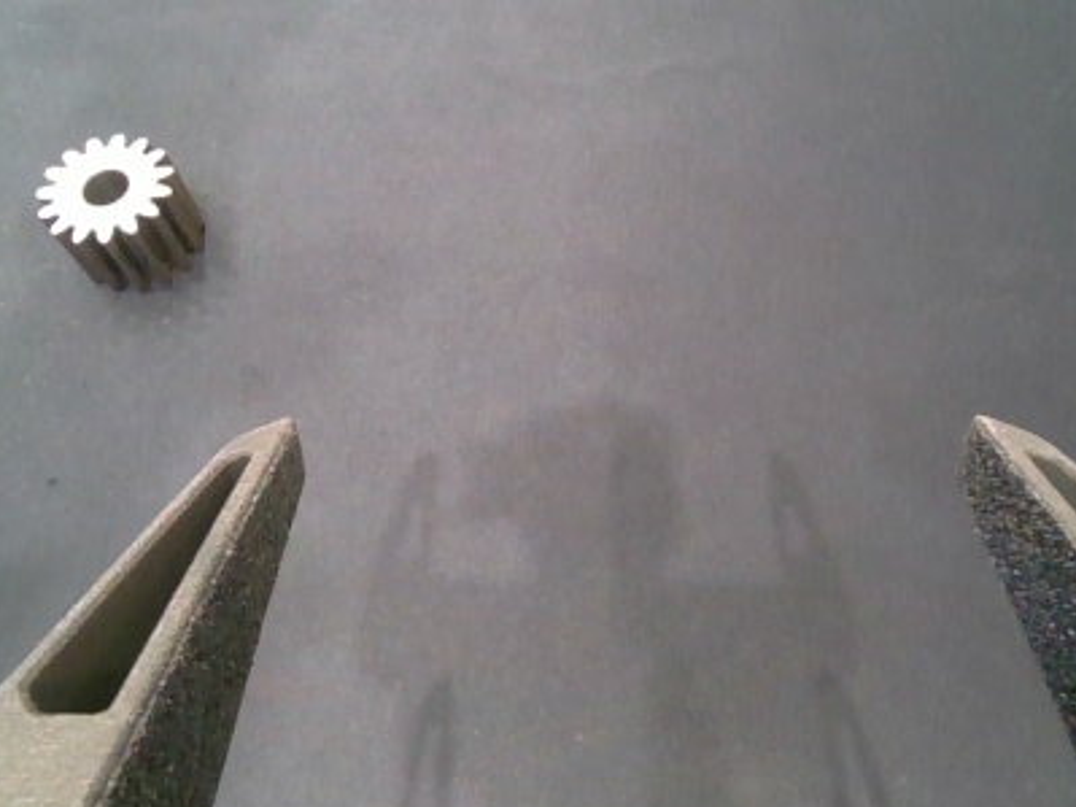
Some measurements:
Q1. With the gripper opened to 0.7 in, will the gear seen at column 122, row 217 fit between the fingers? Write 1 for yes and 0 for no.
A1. 0

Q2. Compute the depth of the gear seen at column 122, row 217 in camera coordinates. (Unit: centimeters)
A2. 26.3 cm or so.

